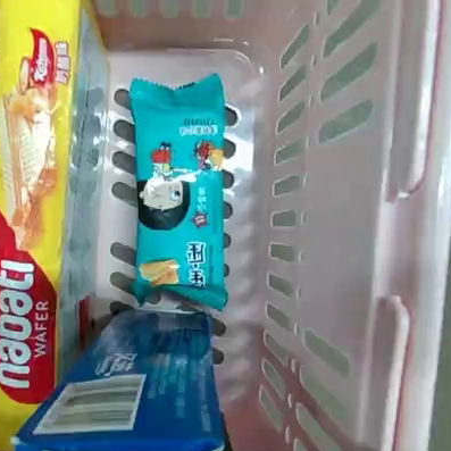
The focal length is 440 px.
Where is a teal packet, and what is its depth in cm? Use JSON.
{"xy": [178, 122], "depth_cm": 22.8}
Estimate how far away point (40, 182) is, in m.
0.17
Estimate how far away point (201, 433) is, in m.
0.10
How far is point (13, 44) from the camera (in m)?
0.17
